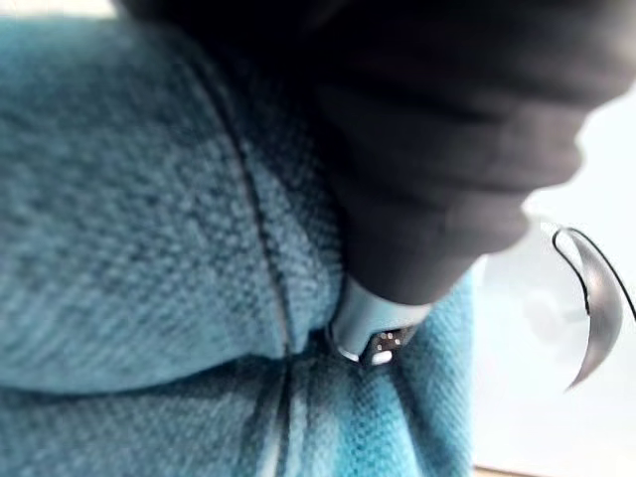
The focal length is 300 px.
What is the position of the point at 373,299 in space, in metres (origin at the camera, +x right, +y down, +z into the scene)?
(0.011, 0.012, 0.073)

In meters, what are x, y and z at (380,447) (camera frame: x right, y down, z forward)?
(0.014, 0.051, 0.078)

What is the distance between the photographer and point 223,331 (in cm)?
6.7

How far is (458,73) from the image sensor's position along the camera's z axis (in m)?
0.04

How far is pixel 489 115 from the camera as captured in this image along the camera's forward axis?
1.80 inches

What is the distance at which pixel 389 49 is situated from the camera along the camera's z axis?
0.148ft

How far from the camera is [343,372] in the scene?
83mm

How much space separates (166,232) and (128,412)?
0.04 m

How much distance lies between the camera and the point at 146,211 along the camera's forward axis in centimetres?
5.7

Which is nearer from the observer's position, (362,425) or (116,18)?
(116,18)

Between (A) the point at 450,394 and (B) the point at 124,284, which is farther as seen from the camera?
(A) the point at 450,394

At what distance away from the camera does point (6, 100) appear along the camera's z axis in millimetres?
48

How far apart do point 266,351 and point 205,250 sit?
0.03m

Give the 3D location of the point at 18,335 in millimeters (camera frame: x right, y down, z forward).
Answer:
(-53, 15, 51)

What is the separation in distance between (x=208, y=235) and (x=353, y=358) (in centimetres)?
5.0

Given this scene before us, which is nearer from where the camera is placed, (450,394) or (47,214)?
(47,214)

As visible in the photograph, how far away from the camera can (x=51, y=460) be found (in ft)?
0.19

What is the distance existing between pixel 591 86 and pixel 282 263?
6.1 cm

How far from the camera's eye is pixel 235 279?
64 millimetres
